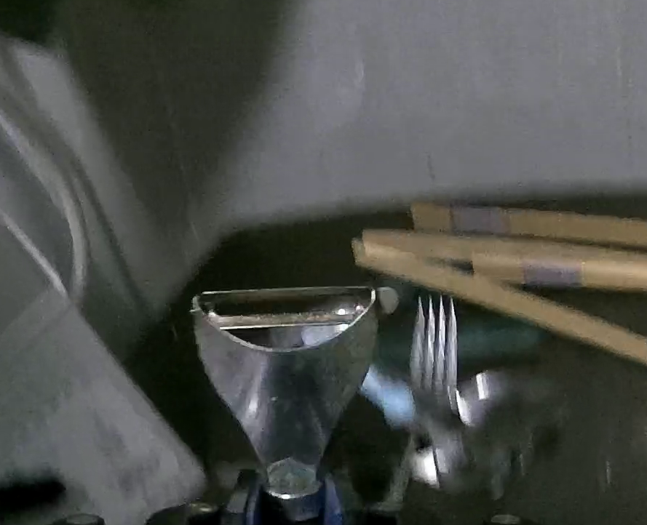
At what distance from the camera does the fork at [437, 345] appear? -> I'd say 29.4 cm.
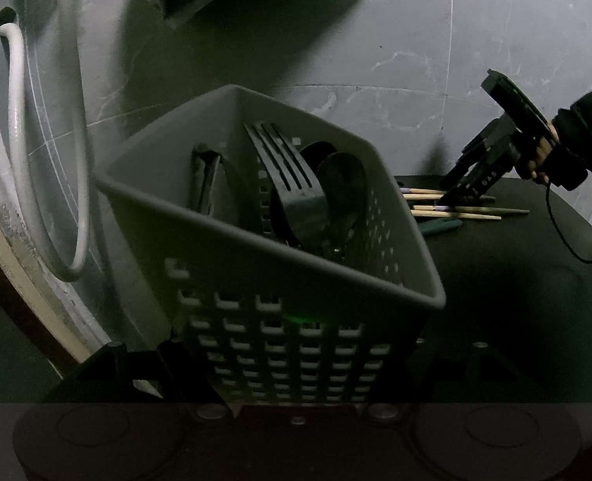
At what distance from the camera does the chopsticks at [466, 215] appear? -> I'd say 34.4 cm.
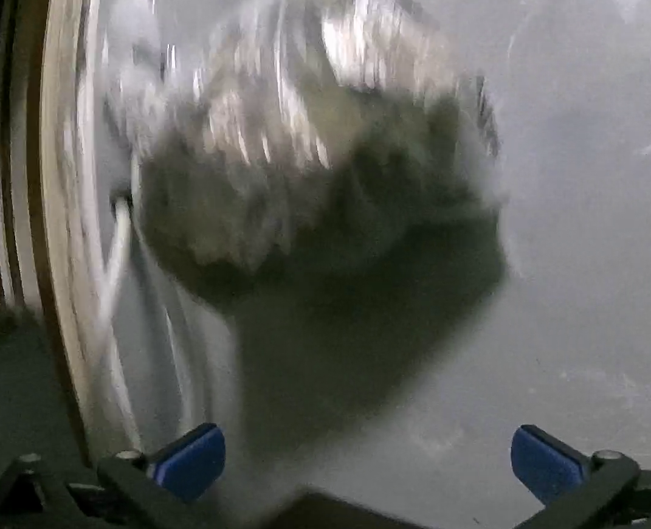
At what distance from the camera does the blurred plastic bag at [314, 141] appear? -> I'd say 25.2 cm.
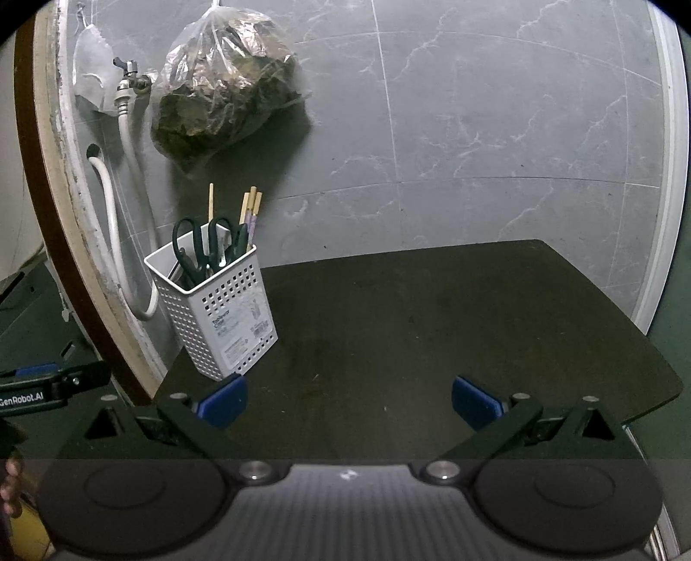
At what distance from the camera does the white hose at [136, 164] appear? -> I'd say 46.7 cm.
